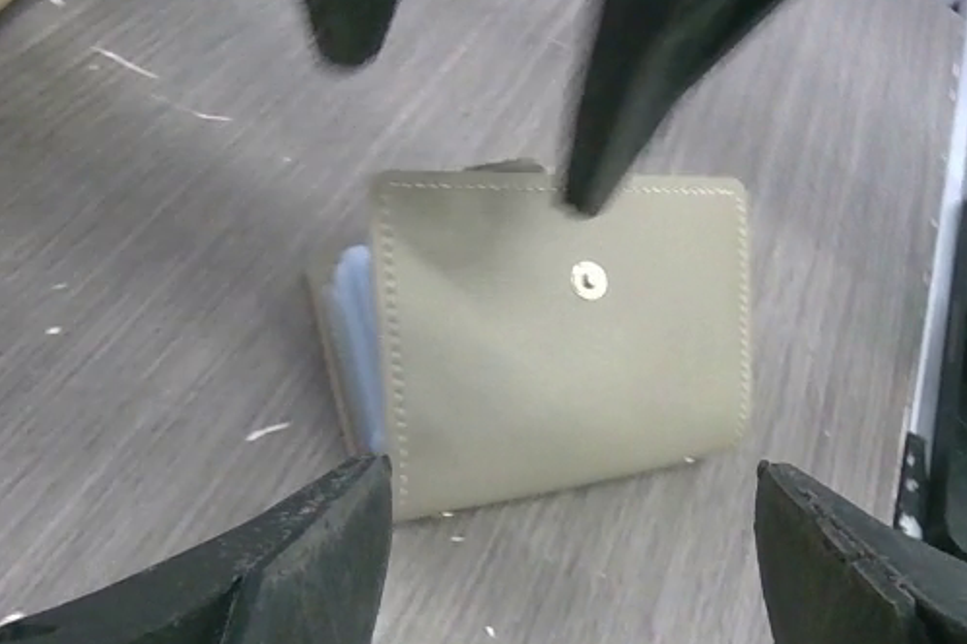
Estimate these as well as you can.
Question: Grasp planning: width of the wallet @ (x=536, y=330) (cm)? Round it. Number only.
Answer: 11

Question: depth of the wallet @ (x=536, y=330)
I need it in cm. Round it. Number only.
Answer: 20

